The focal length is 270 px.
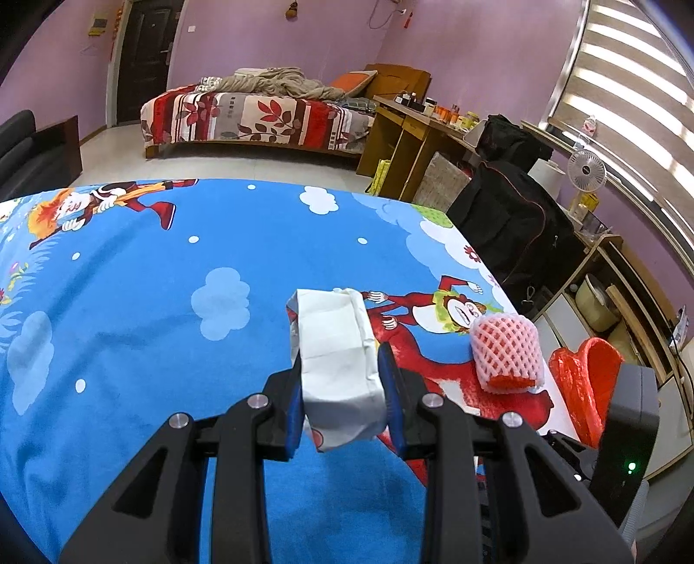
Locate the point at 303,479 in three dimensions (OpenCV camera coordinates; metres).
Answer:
(-0.027, 0.127, 0.140)

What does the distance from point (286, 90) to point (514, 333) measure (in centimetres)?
277.8

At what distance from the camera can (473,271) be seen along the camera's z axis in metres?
0.378

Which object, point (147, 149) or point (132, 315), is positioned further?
point (147, 149)

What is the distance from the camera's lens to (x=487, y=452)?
0.061m

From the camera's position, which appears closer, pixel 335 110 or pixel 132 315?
pixel 132 315

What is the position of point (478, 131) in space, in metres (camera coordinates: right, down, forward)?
(0.716, -0.832, 1.138)

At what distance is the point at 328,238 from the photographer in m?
0.332

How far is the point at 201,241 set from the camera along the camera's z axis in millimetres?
266

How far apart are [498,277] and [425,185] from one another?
787 mm

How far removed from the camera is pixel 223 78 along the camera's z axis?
164.7cm

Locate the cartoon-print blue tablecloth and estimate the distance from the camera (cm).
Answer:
(152, 304), 19.4 cm

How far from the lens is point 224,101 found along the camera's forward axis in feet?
4.845

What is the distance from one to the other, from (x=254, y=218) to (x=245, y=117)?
1.861 meters

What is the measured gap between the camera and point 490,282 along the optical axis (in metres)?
0.374

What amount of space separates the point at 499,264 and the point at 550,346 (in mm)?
357

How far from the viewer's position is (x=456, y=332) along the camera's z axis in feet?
0.900

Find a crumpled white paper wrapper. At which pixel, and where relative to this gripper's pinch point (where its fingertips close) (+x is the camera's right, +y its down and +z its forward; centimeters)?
[335, 347], offset (-0.4, -1.0, -2.5)

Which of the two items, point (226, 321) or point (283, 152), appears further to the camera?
point (283, 152)
